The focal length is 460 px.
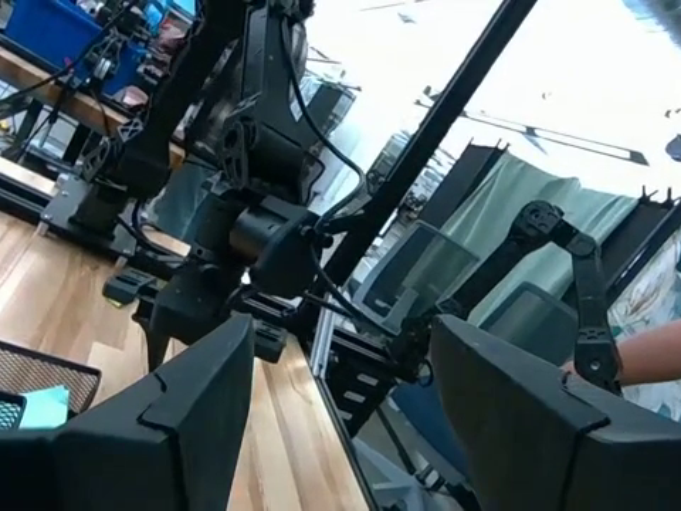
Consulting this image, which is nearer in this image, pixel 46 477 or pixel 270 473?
pixel 46 477

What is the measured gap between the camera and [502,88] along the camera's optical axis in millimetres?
4378

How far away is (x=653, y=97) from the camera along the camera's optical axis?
3538 millimetres

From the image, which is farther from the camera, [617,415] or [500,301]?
[500,301]

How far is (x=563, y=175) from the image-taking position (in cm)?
292.6

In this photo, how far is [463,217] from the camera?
3.067m

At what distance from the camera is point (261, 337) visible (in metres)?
0.404

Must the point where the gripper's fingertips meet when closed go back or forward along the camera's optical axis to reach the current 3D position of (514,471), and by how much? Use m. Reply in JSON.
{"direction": "back", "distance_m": 0.035}

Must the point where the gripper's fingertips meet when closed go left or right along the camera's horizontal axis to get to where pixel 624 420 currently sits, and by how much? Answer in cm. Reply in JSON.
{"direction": "right", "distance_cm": 3.5}

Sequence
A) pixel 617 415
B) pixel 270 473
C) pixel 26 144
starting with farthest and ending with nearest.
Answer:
pixel 26 144 > pixel 270 473 > pixel 617 415

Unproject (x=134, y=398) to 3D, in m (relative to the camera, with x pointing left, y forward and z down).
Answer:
(0.029, 0.063, 0.020)

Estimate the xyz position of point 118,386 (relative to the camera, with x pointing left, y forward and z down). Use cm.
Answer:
(21.2, 42.3, 12.5)

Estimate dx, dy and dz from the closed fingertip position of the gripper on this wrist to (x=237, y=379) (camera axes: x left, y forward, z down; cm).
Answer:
(2.2, -2.5, 0.3)

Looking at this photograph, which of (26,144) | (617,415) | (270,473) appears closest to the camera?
(617,415)

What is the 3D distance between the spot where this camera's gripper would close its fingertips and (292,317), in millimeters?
678

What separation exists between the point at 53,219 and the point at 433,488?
7.059 feet

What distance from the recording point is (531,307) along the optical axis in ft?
6.801

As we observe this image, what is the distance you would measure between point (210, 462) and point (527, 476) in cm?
4.9

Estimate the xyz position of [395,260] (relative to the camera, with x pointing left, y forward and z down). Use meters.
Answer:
(-0.321, 2.792, 0.030)

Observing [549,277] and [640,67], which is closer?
[549,277]

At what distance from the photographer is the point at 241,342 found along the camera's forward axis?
0.087m

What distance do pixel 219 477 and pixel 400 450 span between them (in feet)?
7.948

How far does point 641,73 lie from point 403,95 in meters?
1.981

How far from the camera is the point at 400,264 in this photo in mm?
2791

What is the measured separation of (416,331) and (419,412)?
1087 mm

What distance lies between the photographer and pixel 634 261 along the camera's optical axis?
2.134 metres

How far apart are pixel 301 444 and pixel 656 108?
414.1 centimetres
